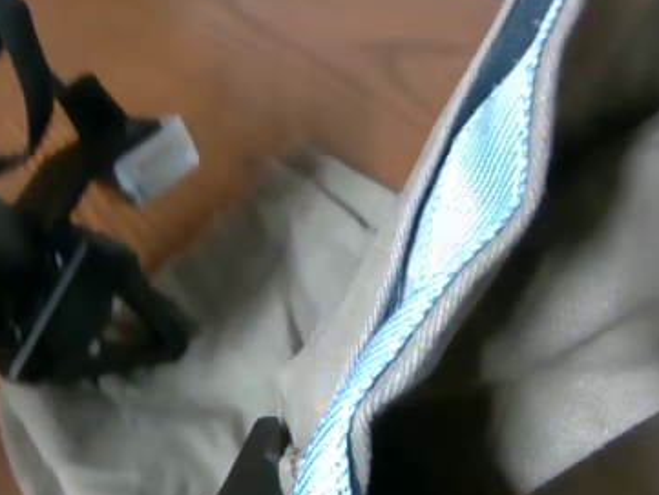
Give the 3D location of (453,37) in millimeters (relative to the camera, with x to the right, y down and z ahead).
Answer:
(92, -157, 445)

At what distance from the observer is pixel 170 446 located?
0.297m

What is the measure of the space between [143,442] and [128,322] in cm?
6.4

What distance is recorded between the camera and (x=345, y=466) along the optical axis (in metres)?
0.068

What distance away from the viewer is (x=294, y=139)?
413mm

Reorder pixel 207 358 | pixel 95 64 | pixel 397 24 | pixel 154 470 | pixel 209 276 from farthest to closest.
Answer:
pixel 95 64 → pixel 397 24 → pixel 209 276 → pixel 207 358 → pixel 154 470

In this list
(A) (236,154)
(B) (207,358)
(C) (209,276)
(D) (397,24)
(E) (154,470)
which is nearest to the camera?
(E) (154,470)

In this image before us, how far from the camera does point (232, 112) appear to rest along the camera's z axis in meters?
0.444

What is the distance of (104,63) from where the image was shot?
0.524 meters

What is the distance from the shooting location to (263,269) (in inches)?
13.83

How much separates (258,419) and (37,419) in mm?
128

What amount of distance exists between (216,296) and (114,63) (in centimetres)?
28.9

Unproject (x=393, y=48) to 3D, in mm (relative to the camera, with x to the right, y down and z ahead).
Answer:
(48, -151, 452)

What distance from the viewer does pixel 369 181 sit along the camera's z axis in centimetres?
37.5

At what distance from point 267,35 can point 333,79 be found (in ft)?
0.303

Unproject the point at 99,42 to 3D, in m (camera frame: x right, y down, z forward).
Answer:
(-0.215, -0.191, 0.546)

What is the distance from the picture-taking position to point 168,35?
0.529 metres

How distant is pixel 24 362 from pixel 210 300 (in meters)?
0.128

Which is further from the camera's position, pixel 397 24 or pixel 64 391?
pixel 397 24

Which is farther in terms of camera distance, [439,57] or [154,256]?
[439,57]

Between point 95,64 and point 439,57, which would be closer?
point 439,57

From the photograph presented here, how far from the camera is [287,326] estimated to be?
1.068 ft

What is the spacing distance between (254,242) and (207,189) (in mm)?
63
